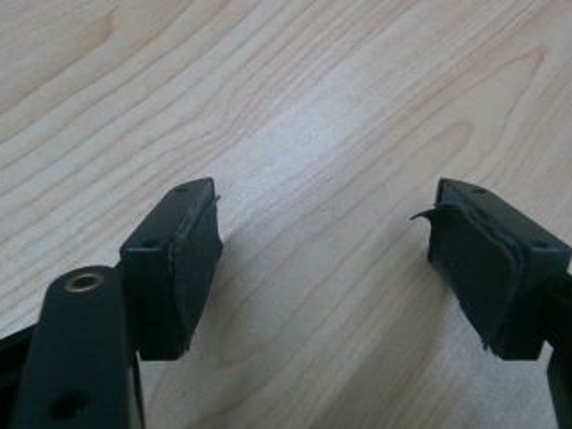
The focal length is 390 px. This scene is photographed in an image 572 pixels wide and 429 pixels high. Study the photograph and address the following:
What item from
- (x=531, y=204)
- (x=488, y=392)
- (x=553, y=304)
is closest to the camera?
(x=553, y=304)

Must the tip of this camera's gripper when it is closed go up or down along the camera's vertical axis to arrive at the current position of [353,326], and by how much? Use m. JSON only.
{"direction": "down", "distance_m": 0.027}

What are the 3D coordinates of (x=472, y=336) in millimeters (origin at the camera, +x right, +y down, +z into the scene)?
(47, 31, 97)

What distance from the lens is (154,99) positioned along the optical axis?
13.5cm

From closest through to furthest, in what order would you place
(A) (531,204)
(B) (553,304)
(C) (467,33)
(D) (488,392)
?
(B) (553,304), (D) (488,392), (A) (531,204), (C) (467,33)

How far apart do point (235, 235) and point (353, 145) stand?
4.7 centimetres

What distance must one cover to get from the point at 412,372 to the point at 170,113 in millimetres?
108

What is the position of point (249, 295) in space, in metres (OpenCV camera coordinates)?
(-0.010, 0.022, 0.103)

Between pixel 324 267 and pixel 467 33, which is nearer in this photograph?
pixel 324 267

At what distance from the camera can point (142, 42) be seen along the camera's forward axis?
14.8 cm

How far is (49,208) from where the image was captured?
0.381ft

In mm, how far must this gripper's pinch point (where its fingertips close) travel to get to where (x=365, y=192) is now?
15

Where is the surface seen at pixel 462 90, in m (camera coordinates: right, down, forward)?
(0.062, -0.044, 0.135)

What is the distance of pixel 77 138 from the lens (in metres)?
0.128

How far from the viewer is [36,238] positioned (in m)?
0.112

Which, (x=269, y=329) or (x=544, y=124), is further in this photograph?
(x=544, y=124)

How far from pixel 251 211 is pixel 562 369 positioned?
0.081m

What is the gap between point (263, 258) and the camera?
4.24 inches

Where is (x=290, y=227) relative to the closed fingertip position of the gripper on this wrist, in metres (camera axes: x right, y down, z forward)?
(-0.012, 0.002, 0.000)

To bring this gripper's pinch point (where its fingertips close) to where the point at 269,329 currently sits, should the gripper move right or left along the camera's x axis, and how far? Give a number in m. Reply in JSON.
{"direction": "left", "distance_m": 0.017}

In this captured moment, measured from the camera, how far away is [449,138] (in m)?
0.125

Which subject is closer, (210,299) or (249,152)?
(210,299)

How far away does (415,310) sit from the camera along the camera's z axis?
0.100 metres

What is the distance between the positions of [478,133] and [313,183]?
5.8 centimetres

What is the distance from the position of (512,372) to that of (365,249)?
0.153 ft

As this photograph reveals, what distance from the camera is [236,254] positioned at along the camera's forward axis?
0.108 metres

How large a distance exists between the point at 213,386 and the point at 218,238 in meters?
0.037
